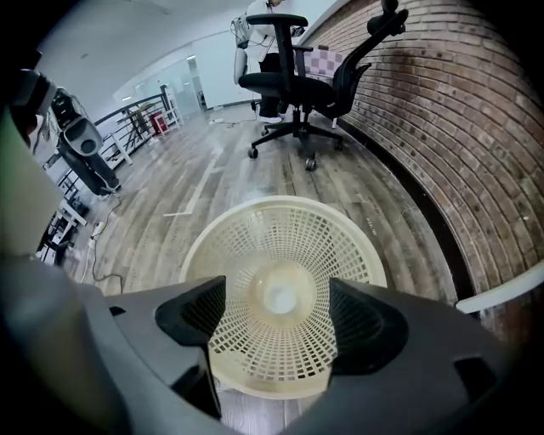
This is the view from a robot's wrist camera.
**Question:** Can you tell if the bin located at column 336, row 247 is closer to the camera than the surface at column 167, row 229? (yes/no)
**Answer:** Yes

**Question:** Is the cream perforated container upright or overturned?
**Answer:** The container is upright, with its open top facing the camera.

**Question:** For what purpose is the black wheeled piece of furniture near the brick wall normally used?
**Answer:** It is normally used for sitting on, for example while working at a desk.

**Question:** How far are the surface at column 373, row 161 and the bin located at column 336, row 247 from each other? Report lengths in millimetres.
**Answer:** About 928 millimetres

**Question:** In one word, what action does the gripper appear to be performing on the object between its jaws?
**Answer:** Grasping

